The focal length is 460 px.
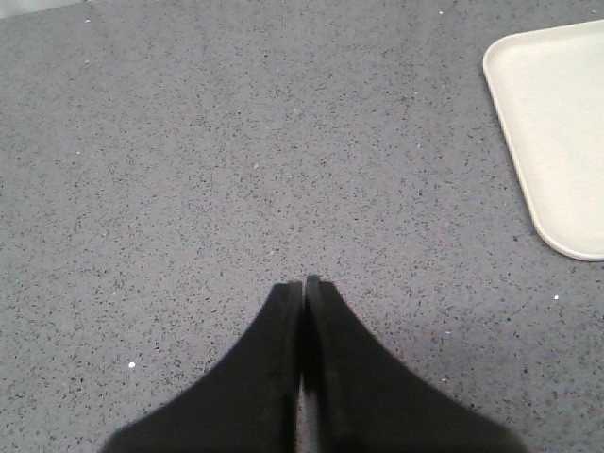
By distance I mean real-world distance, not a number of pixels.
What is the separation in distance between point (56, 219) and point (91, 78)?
7.16 inches

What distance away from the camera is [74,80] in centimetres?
52.8

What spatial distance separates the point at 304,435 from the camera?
0.220 meters

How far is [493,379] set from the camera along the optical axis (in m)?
0.295

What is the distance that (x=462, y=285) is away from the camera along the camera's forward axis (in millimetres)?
328

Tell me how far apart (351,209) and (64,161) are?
0.295 m

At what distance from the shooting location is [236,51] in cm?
50.2

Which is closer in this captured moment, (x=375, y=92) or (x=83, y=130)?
(x=375, y=92)

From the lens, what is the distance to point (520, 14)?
0.449 m

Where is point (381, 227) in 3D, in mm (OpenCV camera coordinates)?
(62, 18, 363)

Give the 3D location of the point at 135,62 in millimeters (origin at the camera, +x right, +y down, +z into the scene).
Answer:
(-188, -161, 524)

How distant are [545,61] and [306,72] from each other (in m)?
0.217

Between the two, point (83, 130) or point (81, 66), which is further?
point (81, 66)

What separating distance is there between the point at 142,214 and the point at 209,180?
0.217ft

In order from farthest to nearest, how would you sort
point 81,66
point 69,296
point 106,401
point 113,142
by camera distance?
1. point 81,66
2. point 113,142
3. point 69,296
4. point 106,401

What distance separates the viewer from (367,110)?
426 millimetres

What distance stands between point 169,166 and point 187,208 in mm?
54

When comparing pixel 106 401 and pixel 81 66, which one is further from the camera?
pixel 81 66

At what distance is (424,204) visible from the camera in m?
0.367

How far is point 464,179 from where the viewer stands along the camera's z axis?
371mm

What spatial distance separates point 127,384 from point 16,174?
0.263 meters

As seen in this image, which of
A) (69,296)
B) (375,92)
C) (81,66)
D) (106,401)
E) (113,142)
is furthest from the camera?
(81,66)

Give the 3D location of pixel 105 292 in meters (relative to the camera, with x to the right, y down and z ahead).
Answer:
(-0.162, 0.071, 0.381)
